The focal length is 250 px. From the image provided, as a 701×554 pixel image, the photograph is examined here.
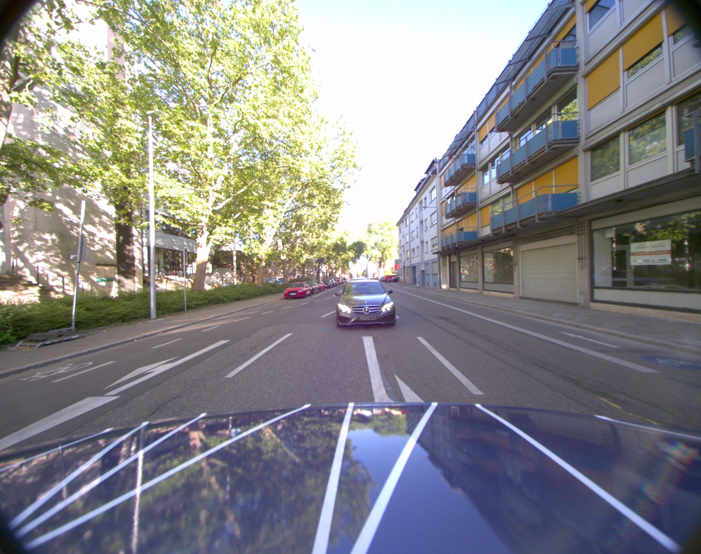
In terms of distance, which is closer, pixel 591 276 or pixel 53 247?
pixel 591 276

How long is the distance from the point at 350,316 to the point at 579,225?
9688mm

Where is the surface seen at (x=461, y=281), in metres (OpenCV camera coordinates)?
(9.48, 0.17, 21.23)

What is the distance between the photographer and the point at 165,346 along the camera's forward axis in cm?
699

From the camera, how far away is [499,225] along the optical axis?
1254cm

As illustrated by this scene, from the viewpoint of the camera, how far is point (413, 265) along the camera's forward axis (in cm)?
3980

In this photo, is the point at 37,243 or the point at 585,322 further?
the point at 37,243

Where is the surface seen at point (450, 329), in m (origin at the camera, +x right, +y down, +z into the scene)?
(3.09, 1.57, 7.73)

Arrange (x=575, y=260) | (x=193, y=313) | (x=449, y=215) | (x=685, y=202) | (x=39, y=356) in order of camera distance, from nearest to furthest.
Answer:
(x=39, y=356) → (x=685, y=202) → (x=575, y=260) → (x=193, y=313) → (x=449, y=215)

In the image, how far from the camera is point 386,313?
723 centimetres

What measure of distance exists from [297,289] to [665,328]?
19.4 meters

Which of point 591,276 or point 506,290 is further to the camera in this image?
point 506,290

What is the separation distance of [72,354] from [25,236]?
12955mm

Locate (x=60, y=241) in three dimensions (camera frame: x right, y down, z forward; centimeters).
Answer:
(-1651, -213, 1396)

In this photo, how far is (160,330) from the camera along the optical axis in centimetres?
905

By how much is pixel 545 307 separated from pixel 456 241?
8.12m

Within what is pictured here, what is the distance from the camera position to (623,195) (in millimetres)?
7083

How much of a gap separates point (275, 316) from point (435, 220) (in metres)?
22.2

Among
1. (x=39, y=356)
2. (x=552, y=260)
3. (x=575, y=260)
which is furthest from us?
(x=552, y=260)

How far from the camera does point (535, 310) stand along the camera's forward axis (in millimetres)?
10186

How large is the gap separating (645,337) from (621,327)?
3.63ft

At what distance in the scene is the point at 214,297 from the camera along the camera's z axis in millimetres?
15097

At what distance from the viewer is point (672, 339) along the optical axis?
18.5 ft
